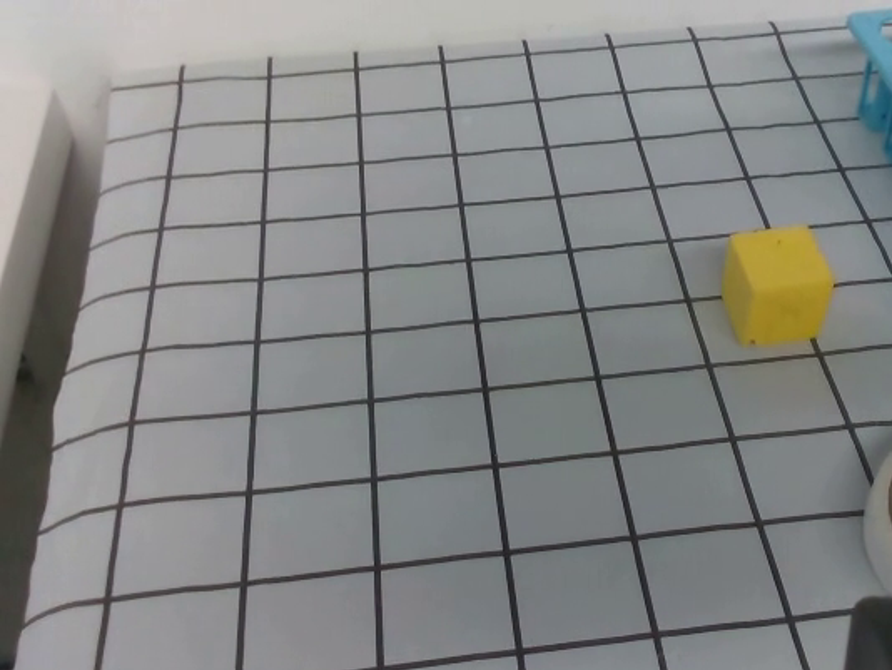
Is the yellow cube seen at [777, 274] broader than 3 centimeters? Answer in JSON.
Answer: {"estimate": true}
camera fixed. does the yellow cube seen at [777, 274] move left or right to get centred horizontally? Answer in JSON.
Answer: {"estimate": "left"}
